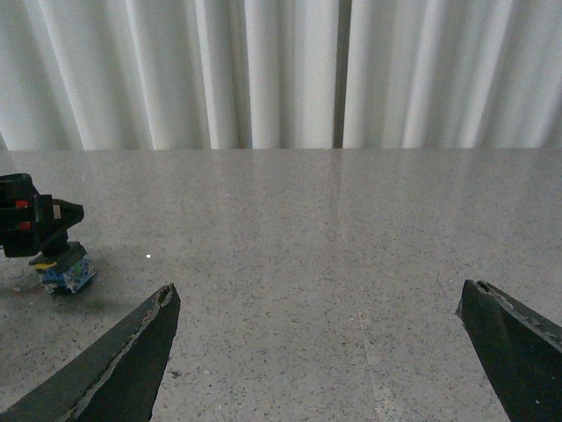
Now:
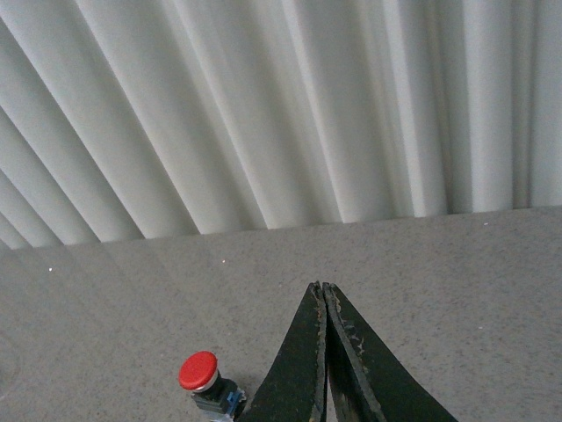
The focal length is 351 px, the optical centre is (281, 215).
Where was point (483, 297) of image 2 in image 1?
[236, 183]
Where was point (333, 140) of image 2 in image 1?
[148, 70]
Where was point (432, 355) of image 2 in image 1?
[190, 208]
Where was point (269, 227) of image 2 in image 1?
[85, 148]
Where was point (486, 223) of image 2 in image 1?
[256, 152]
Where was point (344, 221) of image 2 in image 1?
[155, 147]
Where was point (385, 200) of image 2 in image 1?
[191, 137]
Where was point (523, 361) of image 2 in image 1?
[246, 207]
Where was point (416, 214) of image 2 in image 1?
[211, 145]
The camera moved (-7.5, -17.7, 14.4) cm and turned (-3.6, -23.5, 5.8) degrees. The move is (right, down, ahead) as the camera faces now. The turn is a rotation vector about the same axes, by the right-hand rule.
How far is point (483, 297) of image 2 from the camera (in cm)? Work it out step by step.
In image 1: (236, 183)
Lens distortion: small
With the camera's turn undone = (236, 183) rotated by (3.6, 23.5, -5.8) degrees = (379, 156)
Parallax in y = 156 - 297 = -141 px
Pixels from centre = 156 - 215 = -59 px
Depth = (focal length * move down - pixels from centre * move ahead) / parallax = (351 * (-17.7) - (-59) * 14.4) / (-141) = (-6212.7 - (-849.6)) / (-141) = -5363.1 / (-141) = 38.0 cm
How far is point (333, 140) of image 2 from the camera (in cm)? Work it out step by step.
In image 1: (148, 70)
Lens distortion: small
With the camera's turn undone = (148, 70) rotated by (3.6, 23.5, -5.8) degrees = (282, 62)
Parallax in y = 62 - 140 = -78 px
Pixels from centre = 62 - 215 = -153 px
Depth = (focal length * move down - pixels from centre * move ahead) / parallax = (351 * (-17.7) - (-153) * 14.4) / (-78) = (-6212.7 - (-2203.2)) / (-78) = -4009.5 / (-78) = 51.4 cm
